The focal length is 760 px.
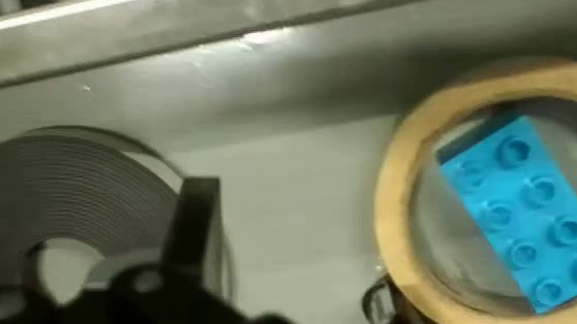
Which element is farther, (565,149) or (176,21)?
(565,149)

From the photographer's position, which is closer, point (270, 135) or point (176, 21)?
point (176, 21)

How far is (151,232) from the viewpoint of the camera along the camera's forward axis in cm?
28.6

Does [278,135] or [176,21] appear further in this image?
[278,135]

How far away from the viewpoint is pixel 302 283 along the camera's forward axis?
0.297m

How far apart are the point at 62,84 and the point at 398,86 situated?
126 millimetres

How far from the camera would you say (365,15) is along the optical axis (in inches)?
10.62

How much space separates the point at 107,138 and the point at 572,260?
0.565ft

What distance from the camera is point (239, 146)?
28.7 centimetres

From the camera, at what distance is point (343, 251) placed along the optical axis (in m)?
0.292

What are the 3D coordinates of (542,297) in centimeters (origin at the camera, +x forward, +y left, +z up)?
(25.7, -8.6, -4.6)

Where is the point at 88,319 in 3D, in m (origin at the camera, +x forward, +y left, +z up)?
(0.113, 0.030, -0.024)

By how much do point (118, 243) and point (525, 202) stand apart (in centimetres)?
14.9

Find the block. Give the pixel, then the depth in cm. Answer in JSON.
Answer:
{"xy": [529, 216], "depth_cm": 26.0}

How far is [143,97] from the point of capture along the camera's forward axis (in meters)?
0.286

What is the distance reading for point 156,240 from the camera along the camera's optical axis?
28.6cm

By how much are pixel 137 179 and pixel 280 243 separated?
2.37 inches

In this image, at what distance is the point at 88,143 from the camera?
282 millimetres
